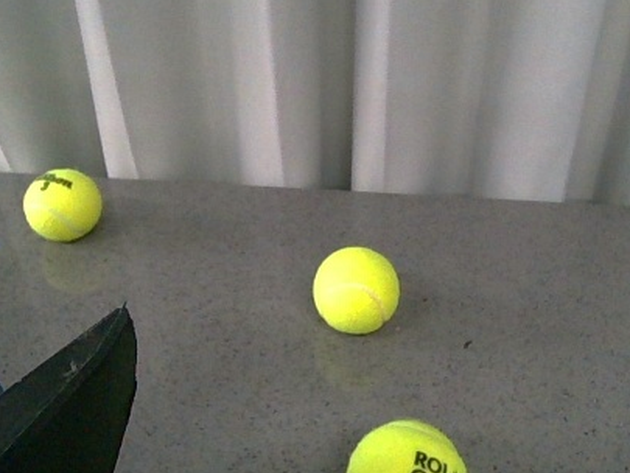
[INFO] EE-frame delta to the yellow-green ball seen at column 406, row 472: 2.9 cm right, 21.5 cm down, 12.7 cm forward
